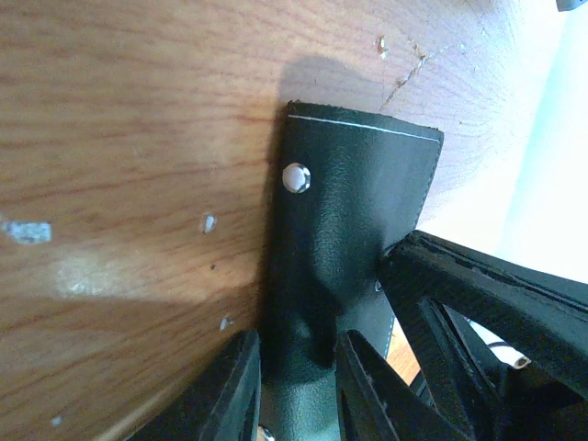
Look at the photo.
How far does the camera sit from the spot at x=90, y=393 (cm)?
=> 6.3 cm
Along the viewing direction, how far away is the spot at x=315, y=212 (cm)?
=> 8.2 cm
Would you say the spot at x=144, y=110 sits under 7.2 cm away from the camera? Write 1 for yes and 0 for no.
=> 1
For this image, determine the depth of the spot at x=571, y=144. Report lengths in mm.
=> 552 mm
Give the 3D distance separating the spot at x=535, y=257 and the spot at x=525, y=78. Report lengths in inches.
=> 14.9 in
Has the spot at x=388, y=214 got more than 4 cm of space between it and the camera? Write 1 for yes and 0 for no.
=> 1
